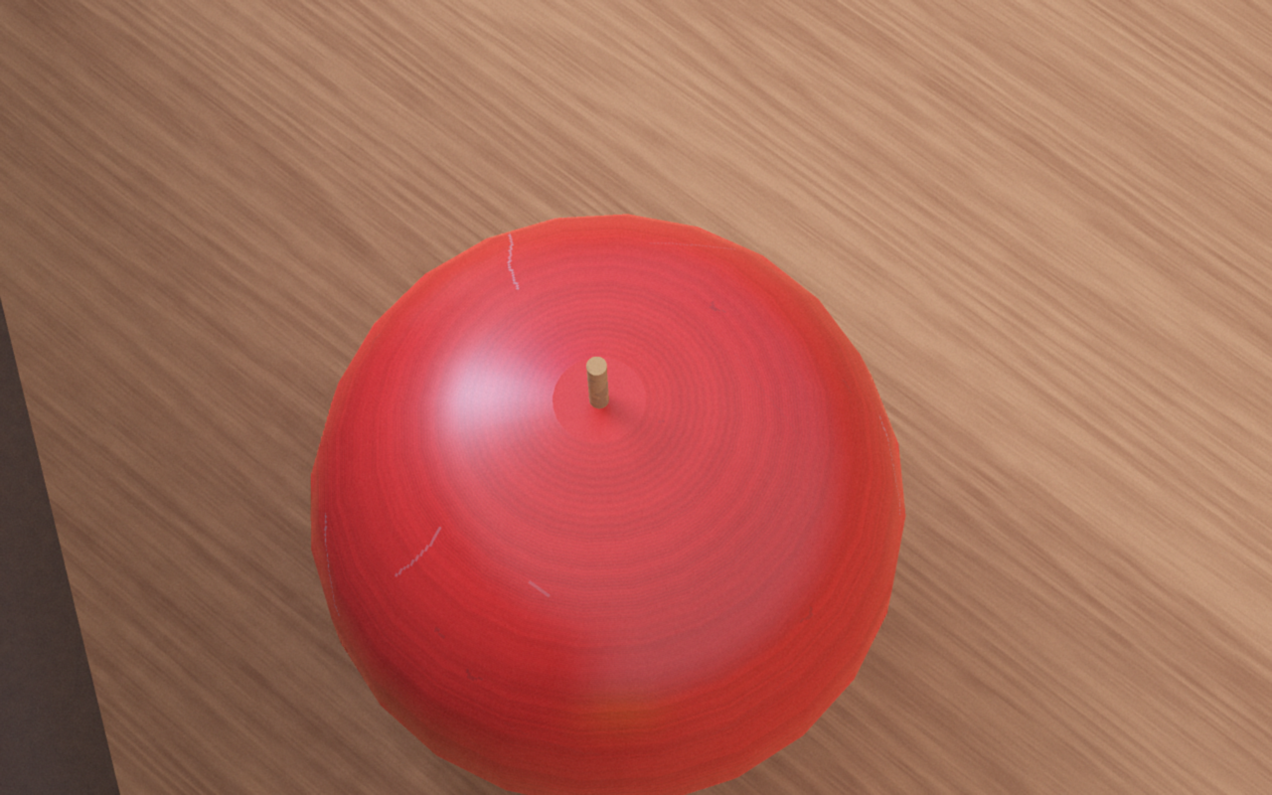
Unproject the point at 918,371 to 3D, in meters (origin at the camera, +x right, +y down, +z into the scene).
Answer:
(0.044, -0.004, 0.414)

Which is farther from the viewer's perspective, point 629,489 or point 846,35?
point 846,35

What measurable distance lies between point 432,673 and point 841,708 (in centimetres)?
7.9

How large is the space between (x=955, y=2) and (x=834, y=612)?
0.461ft

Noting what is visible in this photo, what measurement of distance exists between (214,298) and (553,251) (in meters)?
0.09

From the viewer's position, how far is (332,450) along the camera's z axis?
1.145 feet

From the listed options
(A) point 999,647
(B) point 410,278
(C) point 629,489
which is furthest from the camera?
(B) point 410,278

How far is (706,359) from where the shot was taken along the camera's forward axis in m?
0.34

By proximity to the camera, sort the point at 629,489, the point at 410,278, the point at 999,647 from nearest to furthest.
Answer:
the point at 629,489
the point at 999,647
the point at 410,278

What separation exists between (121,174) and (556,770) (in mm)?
143

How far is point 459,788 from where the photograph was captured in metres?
0.39

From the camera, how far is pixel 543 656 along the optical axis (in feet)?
1.08

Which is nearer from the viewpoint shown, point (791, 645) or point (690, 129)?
point (791, 645)

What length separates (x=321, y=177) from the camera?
1.410 feet

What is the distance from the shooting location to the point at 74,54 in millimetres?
440

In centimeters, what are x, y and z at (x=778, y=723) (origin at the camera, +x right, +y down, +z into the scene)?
(1.9, 4.3, 34.5)

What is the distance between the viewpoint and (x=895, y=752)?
1.276ft

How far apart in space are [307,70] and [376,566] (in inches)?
5.03

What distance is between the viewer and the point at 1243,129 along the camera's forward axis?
43.0 cm

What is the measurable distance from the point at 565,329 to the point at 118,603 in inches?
4.06

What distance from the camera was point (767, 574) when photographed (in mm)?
331

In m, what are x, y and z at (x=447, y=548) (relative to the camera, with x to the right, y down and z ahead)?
(-0.024, 0.019, 0.330)
